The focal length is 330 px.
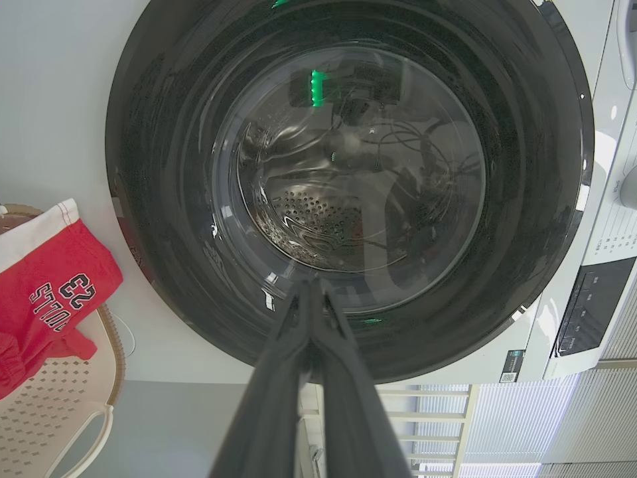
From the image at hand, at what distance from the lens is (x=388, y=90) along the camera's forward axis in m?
0.300

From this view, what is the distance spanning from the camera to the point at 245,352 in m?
0.405

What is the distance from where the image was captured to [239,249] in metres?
0.388

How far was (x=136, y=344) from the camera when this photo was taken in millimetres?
474

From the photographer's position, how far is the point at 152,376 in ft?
1.665

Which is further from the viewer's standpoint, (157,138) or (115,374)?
(115,374)

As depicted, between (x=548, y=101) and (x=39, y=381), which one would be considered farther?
(x=39, y=381)

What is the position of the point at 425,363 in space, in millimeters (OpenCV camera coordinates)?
(126, 147, 386)

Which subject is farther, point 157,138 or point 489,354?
point 489,354

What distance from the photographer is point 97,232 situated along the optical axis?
38.2 cm

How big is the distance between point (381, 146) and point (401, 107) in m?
0.043

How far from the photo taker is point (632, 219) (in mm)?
337

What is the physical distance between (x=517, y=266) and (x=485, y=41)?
0.692 feet

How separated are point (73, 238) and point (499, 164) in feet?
1.441

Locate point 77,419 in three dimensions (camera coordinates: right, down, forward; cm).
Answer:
(-29.1, 21.8, 38.5)

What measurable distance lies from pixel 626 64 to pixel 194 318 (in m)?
0.493

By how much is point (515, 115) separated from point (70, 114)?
418 mm

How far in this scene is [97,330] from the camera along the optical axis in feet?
1.361

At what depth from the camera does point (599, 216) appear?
332 millimetres

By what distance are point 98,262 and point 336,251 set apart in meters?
0.273

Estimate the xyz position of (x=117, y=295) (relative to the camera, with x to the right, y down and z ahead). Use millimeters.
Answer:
(-267, 76, 430)
